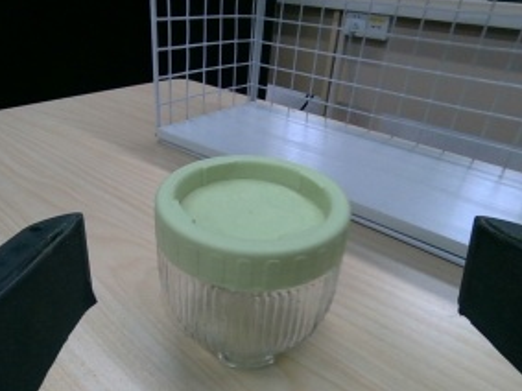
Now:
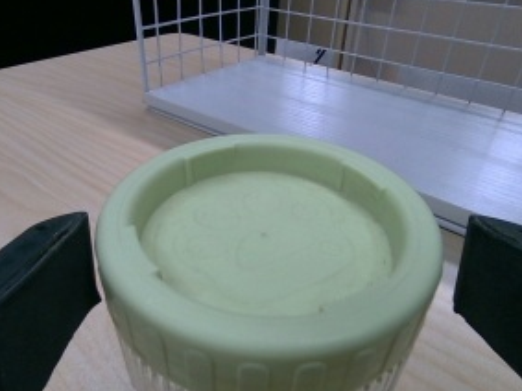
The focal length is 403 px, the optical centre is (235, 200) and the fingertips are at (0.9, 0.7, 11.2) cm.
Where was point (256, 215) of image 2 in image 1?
[246, 202]
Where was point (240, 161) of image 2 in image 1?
[237, 172]
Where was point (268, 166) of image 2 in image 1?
[255, 176]
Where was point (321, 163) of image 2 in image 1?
[288, 173]
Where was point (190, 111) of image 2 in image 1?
[194, 144]
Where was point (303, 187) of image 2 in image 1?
[276, 188]
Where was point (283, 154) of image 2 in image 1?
[264, 168]
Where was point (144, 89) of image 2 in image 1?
[157, 125]
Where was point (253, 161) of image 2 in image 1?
[246, 172]
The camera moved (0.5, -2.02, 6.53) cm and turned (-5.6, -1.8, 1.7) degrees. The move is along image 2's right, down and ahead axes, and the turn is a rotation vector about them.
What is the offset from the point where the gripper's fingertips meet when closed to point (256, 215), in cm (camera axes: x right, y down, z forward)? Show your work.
Match in image 1: (246, 202)
Lens distortion: small
Without the rotation = (246, 202) rotated by (5.6, 1.8, -1.7) degrees = (258, 162)
Shift in y = 162 − 215 = -53 px
Pixels from centre = 162 − 200 = -38 px
Depth = (focal length × move down − pixels from centre × move ahead) / shift = (403 × (-2.02) − (-38) × 6.53) / (-53) = (-814.06 − (-248.14)) / (-53) = -565.92 / (-53) = 10.7 cm
Right of the camera = (x − centre x) × depth / focal length = (256 − 235) × 10.7 / 403 = 0.6 cm
Down from the camera = (y − centre y) × depth / focal length = (215 − 200) × 10.7 / 403 = 0.4 cm
From the fingertips = (right, down, depth) − fingertips = (0.6, 0.4, 10.7) − (0.9, 0.7, 11.2) = (-0.3, -0.3, -0.5) cm
Between the fingers? yes
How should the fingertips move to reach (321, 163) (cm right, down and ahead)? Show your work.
Match in image 1: (288, 173)
Lens distortion: small
Without the rotation = (288, 173) rotated by (5.6, 1.8, -1.7) degrees = (300, 131)
Shift in y = 131 − 163 = -32 px
Pixels from centre = 131 − 200 = -69 px
Depth = (focal length × move down − pixels from centre × move ahead) / shift = (403 × (-2.02) − (-69) × 6.53) / (-32) = (-814.06 − (-450.57)) / (-32) = -363.49 / (-32) = 11.4 cm
Right of the camera = (x − centre x) × depth / focal length = (321 − 235) × 11.4 / 403 = 2.4 cm
Down from the camera = (y − centre y) × depth / focal length = (163 − 200) × 11.4 / 403 = -1.0 cm
From the fingertips = (right, down, depth) − fingertips = (2.4, -1.0, 11.4) − (0.9, 0.7, 11.2) = (1.5, -1.7, 0.2) cm
Between the fingers? maybe
